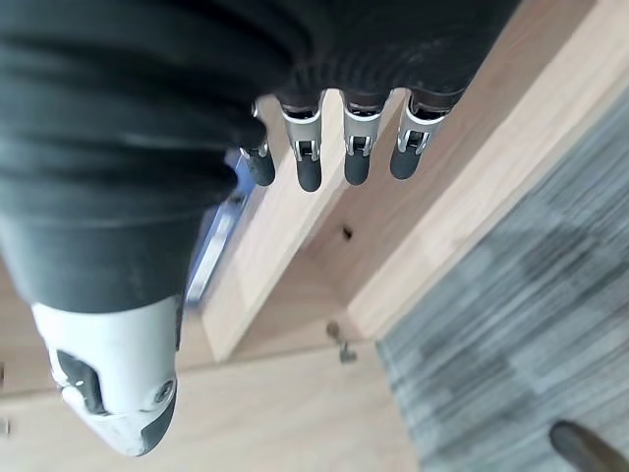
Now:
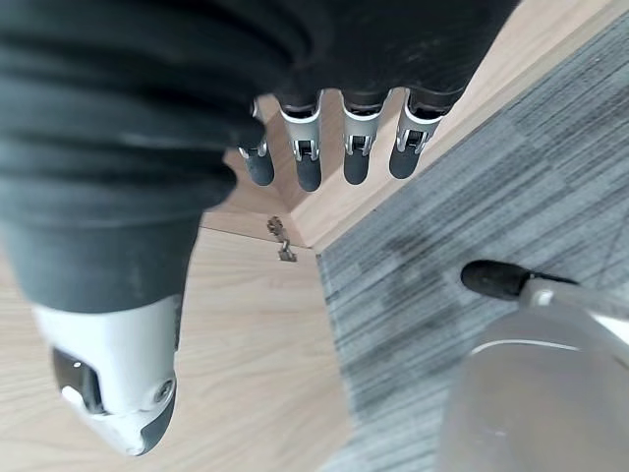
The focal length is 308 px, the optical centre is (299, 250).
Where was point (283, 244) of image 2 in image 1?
[342, 346]
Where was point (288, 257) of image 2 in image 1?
[348, 356]
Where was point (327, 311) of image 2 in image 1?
[396, 399]
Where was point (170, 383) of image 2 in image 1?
on the gripper
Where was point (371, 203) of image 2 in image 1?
[418, 291]
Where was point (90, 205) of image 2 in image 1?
on the gripper
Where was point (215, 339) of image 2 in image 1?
[288, 461]
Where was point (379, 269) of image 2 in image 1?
[441, 356]
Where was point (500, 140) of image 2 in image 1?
[536, 220]
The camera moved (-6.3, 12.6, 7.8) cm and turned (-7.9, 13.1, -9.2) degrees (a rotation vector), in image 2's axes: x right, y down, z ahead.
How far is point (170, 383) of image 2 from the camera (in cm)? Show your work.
In image 1: it moves with the camera, so can't triangulate
Depth by eye ~ 7.2 cm
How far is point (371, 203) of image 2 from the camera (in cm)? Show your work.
In image 1: (418, 291)
Lens distortion: small
Without the rotation = (418, 291) rotated by (7.9, -13.1, 9.2) degrees = (338, 259)
Shift in y = 259 - 203 = 56 px
Pixels from centre = 259 - 250 = 9 px
Depth = (focal length * move down - pixels from centre * move ahead) / shift = (308 * 12.6 - 9 * 7.8) / 56 = (3880.8 - 70.2) / 56 = 3810.6 / 56 = 68.0 cm
